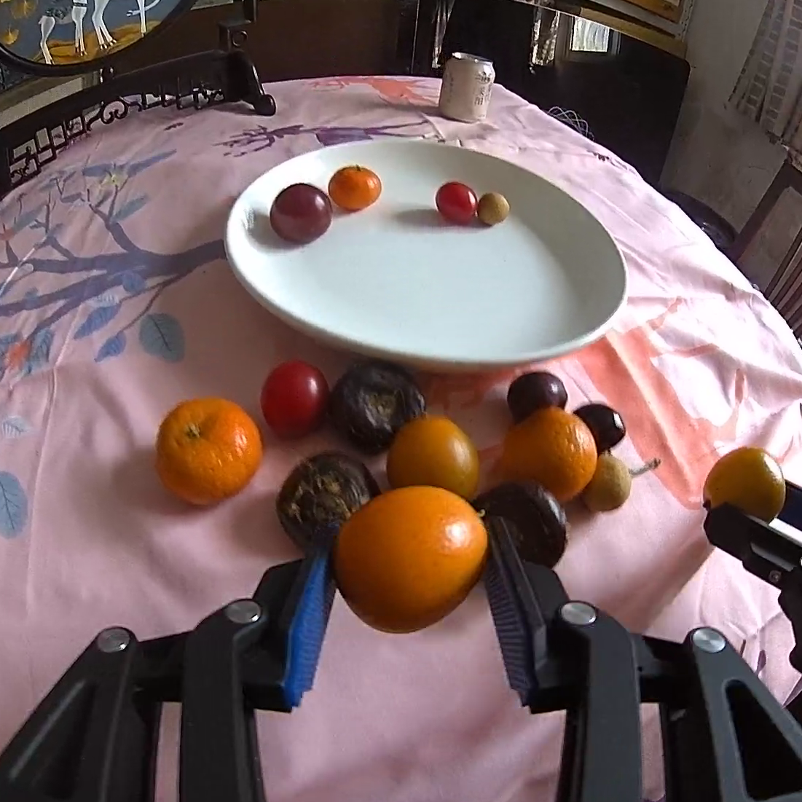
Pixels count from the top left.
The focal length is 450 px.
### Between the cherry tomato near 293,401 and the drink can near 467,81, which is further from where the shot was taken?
I think the drink can.

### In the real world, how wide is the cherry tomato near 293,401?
About 2.9 centimeters across.

